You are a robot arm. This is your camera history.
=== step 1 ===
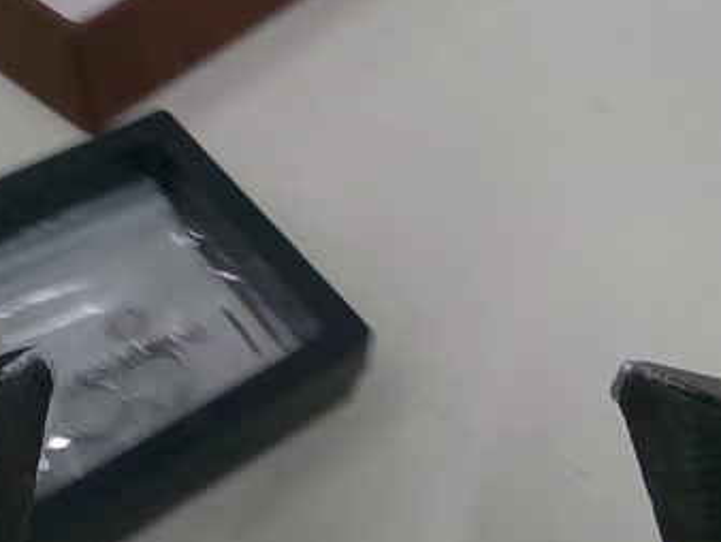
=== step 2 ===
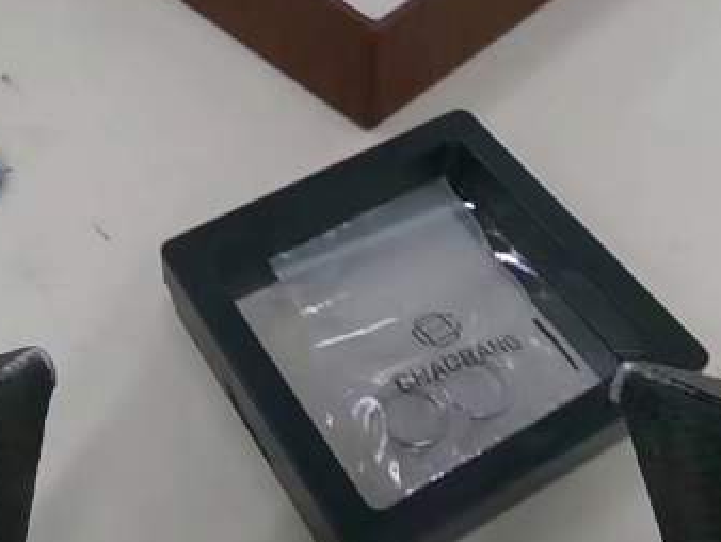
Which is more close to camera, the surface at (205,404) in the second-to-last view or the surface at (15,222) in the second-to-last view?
That's the surface at (205,404) in the second-to-last view.
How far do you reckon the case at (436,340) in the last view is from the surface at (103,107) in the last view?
9.9 centimetres or so.
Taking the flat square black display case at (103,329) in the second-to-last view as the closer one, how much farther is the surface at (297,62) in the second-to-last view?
Around 6.5 centimetres, I think.
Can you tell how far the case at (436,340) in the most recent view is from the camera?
Looks like 15.4 centimetres.
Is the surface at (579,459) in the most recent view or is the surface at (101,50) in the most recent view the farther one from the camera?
I think the surface at (101,50) in the most recent view.
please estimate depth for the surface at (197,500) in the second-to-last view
13.8 centimetres or so.
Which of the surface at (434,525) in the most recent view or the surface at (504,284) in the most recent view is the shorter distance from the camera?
That would be the surface at (434,525) in the most recent view.
